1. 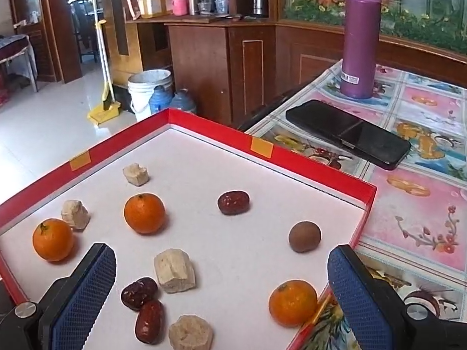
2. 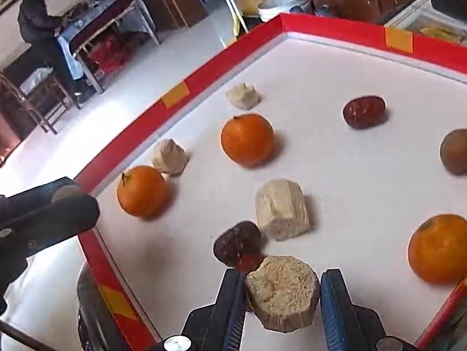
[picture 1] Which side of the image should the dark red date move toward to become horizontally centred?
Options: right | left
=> right
